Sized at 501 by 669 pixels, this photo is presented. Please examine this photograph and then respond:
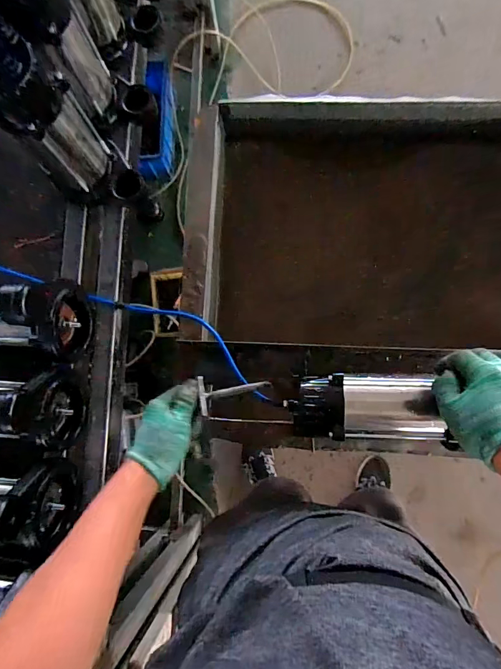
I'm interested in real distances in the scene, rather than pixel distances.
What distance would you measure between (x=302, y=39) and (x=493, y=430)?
1731 mm

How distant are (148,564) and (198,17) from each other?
1746 mm

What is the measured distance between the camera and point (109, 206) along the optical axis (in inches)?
26.28

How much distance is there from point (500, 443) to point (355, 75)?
1708 millimetres

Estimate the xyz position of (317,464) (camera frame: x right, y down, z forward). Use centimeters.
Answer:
(22.7, 44.1, 128.8)

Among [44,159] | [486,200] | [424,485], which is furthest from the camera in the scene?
[424,485]

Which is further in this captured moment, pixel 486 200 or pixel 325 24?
pixel 325 24

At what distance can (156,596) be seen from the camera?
2.581 ft

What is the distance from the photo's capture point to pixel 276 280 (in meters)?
0.802

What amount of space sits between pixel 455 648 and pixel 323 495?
1.029 metres

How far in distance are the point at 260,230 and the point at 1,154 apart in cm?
45.3

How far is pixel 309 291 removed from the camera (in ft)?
2.613

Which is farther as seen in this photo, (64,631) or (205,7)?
(205,7)

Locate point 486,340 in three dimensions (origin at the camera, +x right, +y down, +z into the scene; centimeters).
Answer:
(45.4, 1.3, 73.8)

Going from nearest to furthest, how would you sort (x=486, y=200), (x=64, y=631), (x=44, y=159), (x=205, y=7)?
(x=64, y=631) → (x=44, y=159) → (x=486, y=200) → (x=205, y=7)

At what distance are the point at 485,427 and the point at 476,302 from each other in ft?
1.486

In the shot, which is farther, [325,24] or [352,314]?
[325,24]

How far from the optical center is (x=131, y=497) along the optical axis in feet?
1.417

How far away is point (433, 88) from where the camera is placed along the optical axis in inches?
64.85

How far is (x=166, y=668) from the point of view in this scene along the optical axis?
325 mm

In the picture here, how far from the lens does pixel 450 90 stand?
64.84 inches

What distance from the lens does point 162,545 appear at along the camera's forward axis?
102.6 centimetres

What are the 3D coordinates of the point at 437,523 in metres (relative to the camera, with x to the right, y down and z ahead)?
(0.603, 0.613, 1.219)
